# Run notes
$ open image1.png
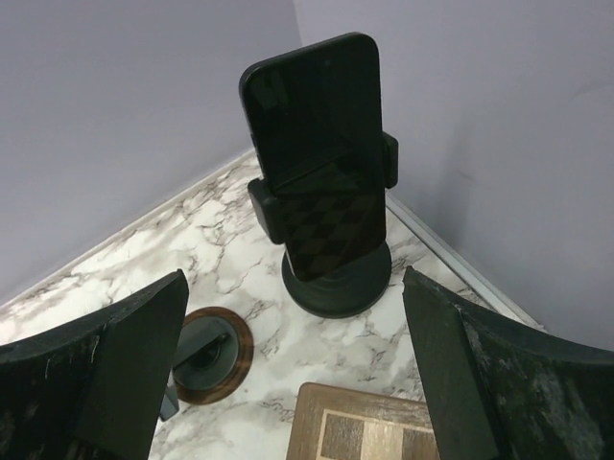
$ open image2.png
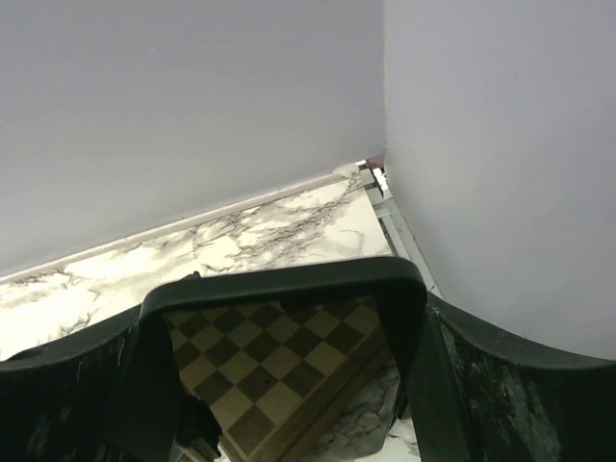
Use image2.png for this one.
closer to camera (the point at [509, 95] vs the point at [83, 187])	The point at [509, 95]
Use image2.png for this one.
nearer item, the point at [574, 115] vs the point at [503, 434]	The point at [503, 434]
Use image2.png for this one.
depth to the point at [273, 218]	41.1 centimetres
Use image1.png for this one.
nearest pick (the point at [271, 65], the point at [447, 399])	The point at [447, 399]
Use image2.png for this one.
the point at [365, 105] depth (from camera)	37.4 centimetres
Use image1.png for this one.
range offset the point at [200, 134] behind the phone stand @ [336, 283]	8.6 centimetres
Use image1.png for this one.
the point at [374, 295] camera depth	36.4 centimetres
